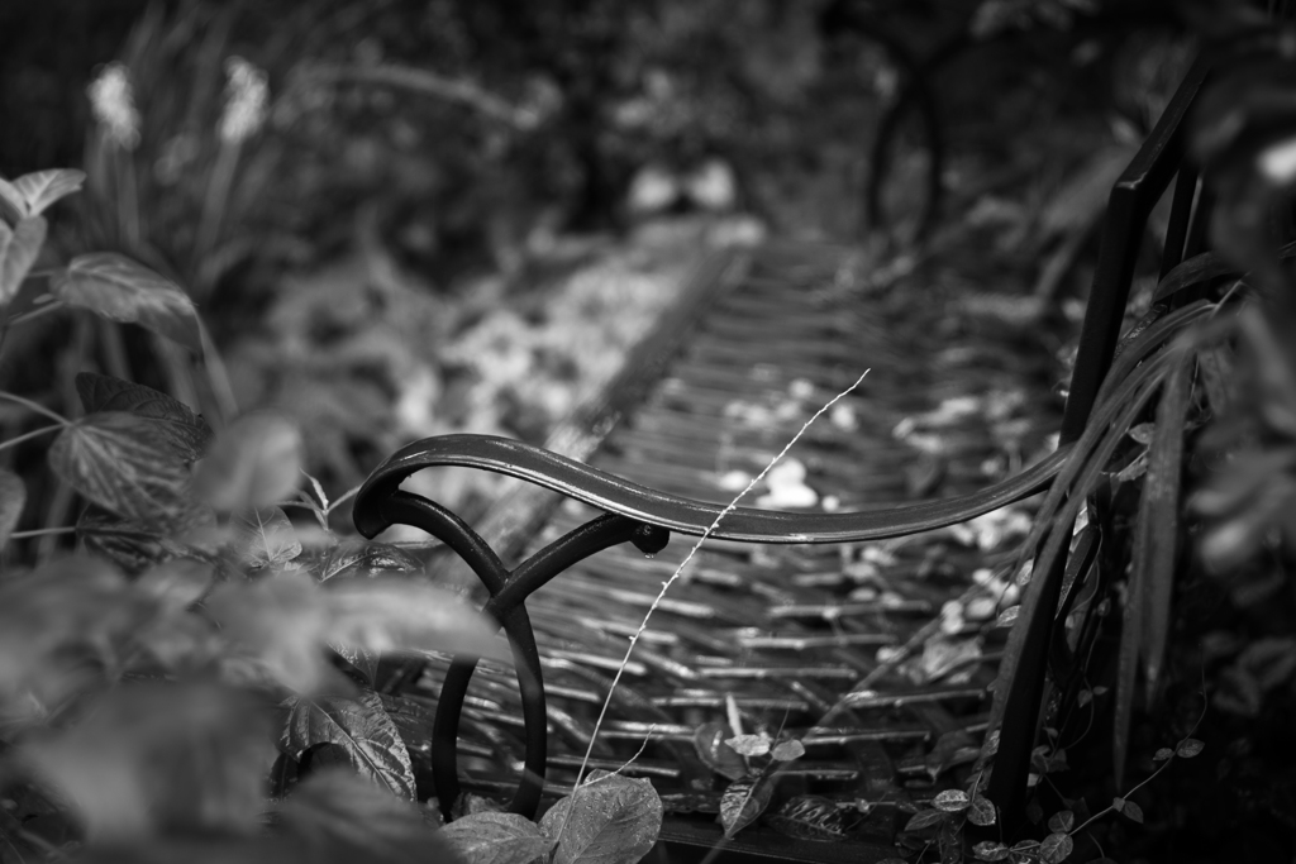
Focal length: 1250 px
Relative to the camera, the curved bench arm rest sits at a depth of 82.4 cm.
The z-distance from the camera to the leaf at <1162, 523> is 72.5 cm.
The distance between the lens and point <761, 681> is 107.7 cm.
